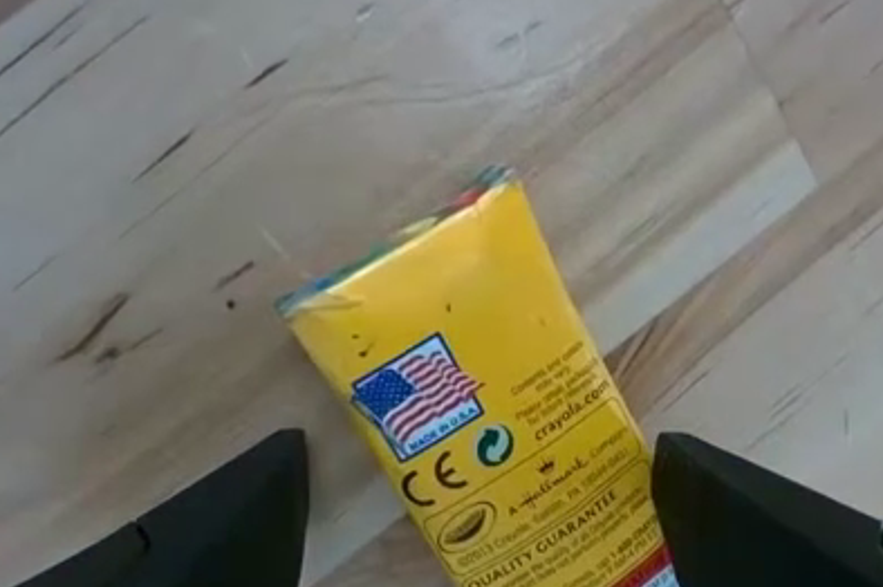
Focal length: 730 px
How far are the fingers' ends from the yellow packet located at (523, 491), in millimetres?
15 millimetres

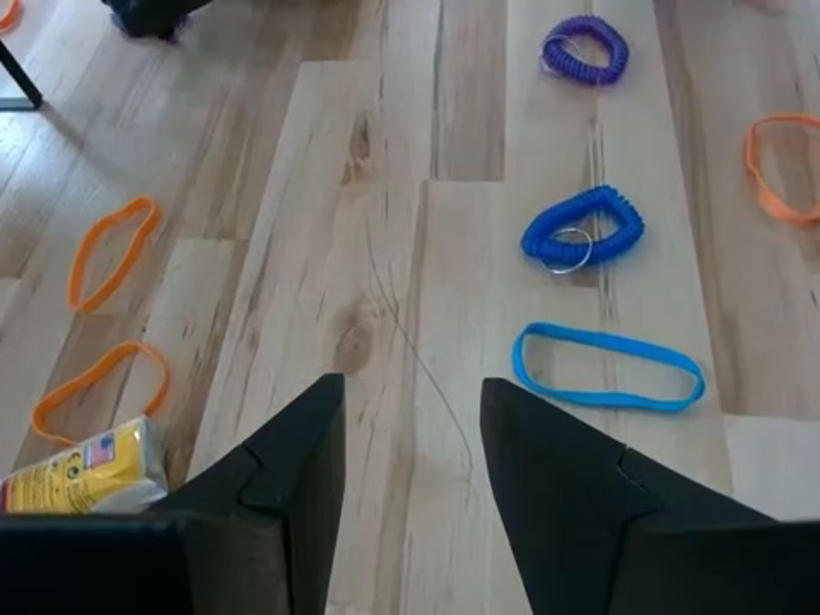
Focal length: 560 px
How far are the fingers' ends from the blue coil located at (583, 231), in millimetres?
193 millimetres

